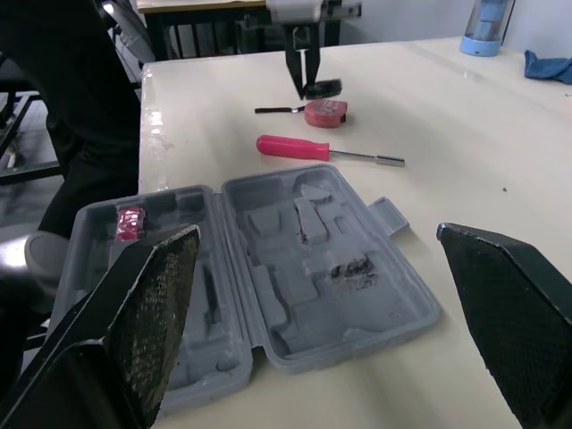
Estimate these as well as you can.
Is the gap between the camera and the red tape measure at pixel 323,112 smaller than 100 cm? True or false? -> true
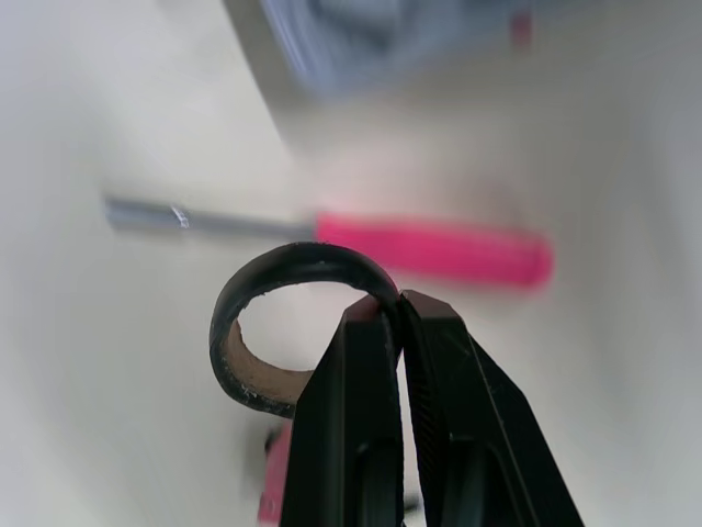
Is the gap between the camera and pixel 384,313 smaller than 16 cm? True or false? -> true
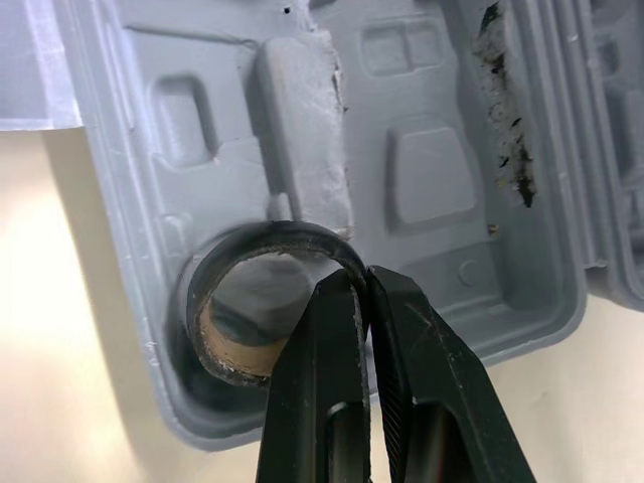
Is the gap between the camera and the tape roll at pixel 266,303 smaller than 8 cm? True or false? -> false
